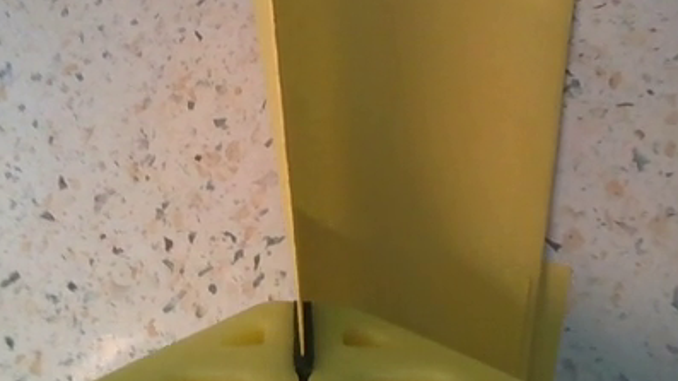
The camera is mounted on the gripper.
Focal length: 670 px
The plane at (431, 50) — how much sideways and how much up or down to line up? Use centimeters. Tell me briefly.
I'd say 2.5 centimetres right and 2.2 centimetres up.
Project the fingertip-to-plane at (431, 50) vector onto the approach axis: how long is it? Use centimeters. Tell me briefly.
The plane at (431, 50) is 5.3 centimetres ahead.
